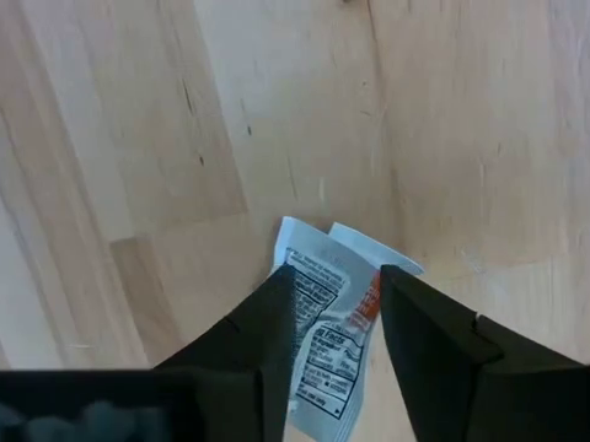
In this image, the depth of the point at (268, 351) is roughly 0.065 meters.
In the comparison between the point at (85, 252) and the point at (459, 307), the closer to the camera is the point at (459, 307).
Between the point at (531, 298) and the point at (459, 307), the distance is 0.056 meters.
